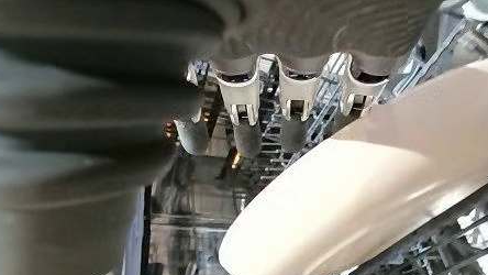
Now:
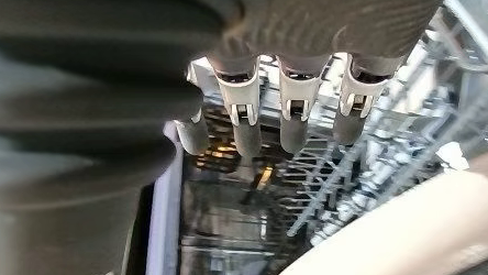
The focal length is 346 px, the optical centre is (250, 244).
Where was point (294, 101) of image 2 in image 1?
on the gripper
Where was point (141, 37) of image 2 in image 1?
on the gripper
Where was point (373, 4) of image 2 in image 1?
on the gripper
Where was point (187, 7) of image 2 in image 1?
on the gripper
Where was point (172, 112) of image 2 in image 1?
on the gripper
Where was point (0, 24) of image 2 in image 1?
on the gripper
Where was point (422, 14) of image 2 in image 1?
on the gripper
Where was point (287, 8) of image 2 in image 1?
on the gripper
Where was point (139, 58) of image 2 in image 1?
on the gripper
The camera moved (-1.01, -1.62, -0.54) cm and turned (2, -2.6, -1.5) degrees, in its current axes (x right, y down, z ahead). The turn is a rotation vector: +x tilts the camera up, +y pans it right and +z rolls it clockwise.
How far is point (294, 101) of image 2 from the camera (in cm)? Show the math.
Match in image 1: it moves with the camera, so can't triangulate
Depth by eye ≈ 15.4 cm
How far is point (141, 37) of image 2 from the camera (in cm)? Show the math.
Match in image 1: it moves with the camera, so can't triangulate
Depth by eye ≈ 5.1 cm
